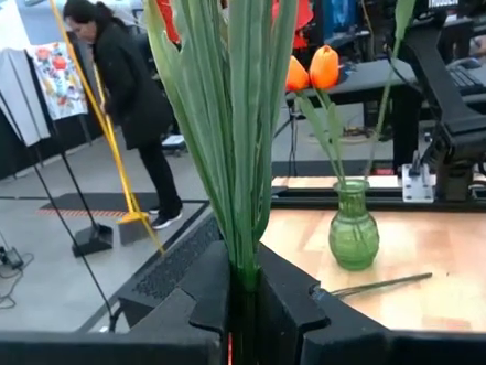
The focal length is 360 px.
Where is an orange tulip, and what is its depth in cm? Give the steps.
Pixel: (325, 60)
Opposite edges: (324, 46), (324, 89)
Apparent size = 89 - 46 = 43 px
Physical size ≈ 4.7 cm
Distance = focal length · physical size / apparent size = 360 · 4.7 / 43 = 39.3 cm
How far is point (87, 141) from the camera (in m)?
6.42
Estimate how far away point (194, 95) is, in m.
0.09
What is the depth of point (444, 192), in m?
0.65
